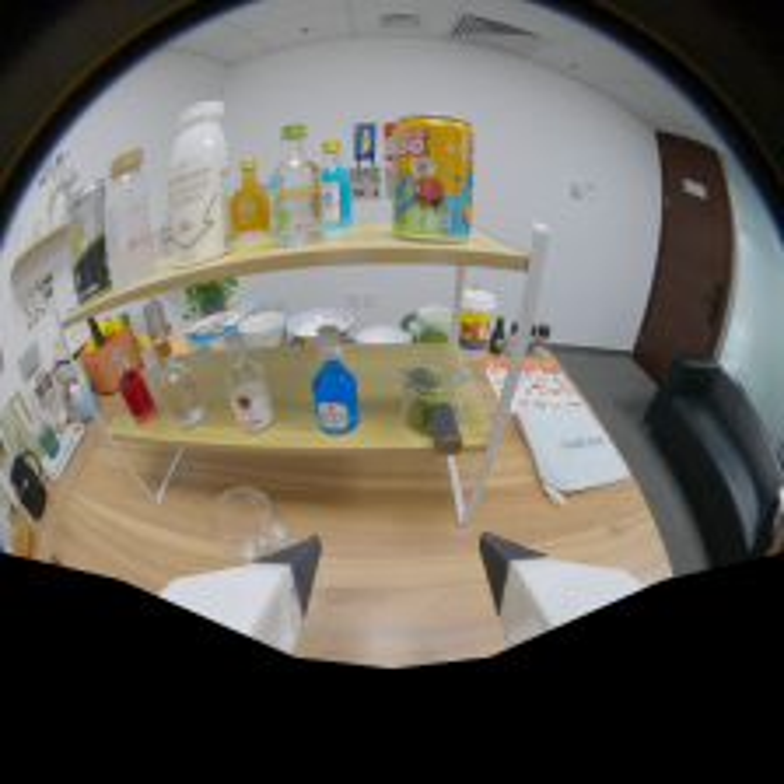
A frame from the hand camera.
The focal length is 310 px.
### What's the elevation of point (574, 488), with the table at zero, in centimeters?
1.9

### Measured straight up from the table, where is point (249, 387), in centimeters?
21.2

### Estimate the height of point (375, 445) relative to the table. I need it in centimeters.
15.9

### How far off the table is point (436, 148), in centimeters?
39.6

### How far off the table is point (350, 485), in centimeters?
0.0

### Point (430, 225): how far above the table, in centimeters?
34.2

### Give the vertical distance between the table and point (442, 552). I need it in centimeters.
0.0

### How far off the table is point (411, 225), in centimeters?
34.1

